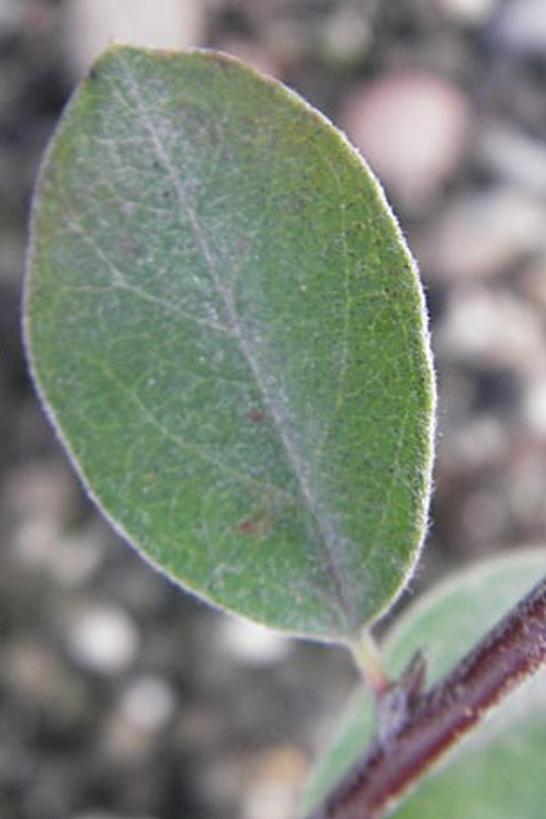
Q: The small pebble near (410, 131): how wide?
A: ~9 mm
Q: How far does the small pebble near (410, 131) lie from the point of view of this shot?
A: ~157 mm
